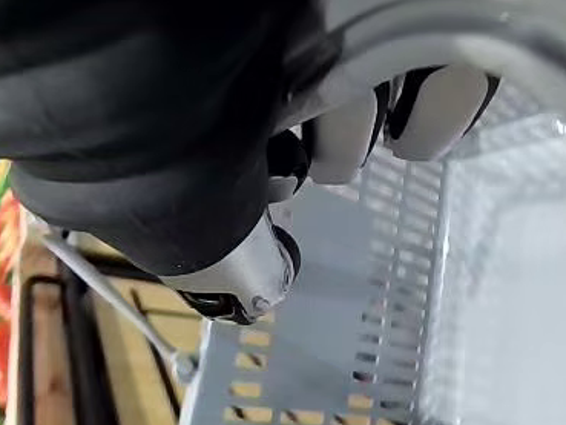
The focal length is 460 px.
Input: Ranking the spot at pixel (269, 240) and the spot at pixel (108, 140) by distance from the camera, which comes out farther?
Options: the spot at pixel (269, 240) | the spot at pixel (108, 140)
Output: the spot at pixel (269, 240)
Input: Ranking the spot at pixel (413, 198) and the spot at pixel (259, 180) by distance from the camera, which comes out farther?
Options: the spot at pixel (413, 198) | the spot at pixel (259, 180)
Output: the spot at pixel (413, 198)
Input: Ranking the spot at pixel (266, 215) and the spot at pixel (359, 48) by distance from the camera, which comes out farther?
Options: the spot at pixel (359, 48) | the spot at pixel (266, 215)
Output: the spot at pixel (266, 215)
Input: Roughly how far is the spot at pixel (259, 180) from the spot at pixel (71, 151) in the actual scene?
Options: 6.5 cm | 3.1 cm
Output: 3.1 cm
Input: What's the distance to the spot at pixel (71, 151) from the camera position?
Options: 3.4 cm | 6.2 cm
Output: 6.2 cm
